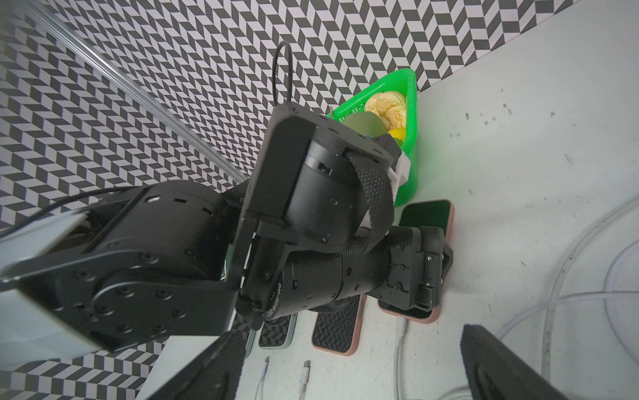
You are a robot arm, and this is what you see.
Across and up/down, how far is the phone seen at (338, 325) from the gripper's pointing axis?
Right: 0.7 centimetres, then down: 16.6 centimetres.
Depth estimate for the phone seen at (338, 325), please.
About 28.4 centimetres.
